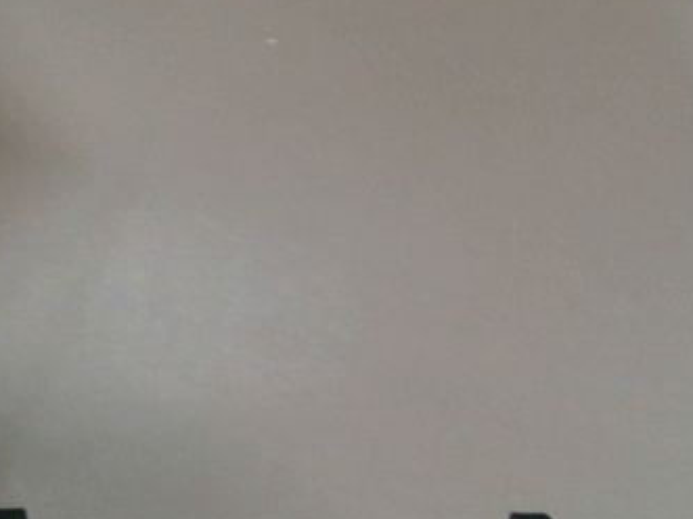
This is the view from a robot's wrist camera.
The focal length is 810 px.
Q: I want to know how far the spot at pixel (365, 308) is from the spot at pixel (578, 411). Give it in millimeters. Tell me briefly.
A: About 130 mm.
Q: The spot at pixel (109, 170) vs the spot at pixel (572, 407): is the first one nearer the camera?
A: no
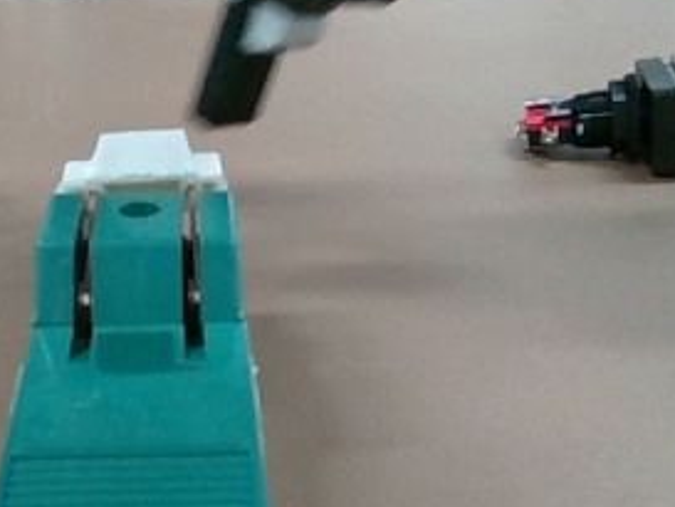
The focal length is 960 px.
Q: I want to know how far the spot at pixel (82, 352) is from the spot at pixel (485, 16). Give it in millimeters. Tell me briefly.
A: About 510 mm.
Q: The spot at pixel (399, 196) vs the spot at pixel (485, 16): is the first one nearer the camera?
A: yes
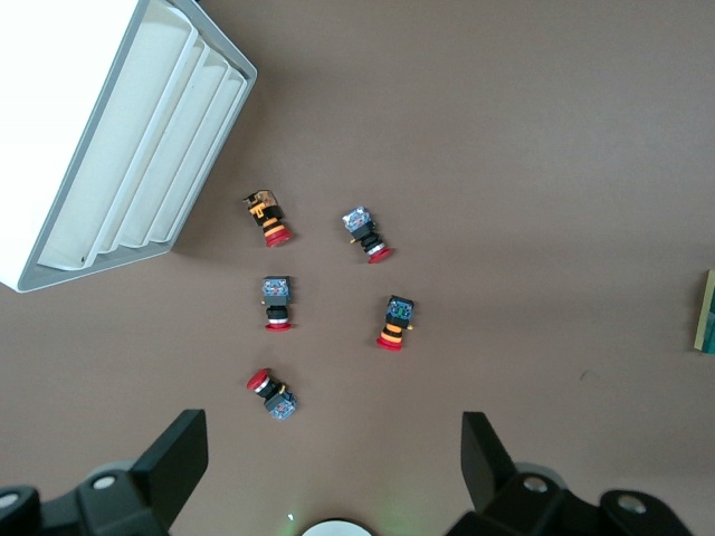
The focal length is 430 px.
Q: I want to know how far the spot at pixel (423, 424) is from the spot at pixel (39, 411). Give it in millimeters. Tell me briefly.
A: About 614 mm.
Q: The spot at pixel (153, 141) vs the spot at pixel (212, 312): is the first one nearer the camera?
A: yes
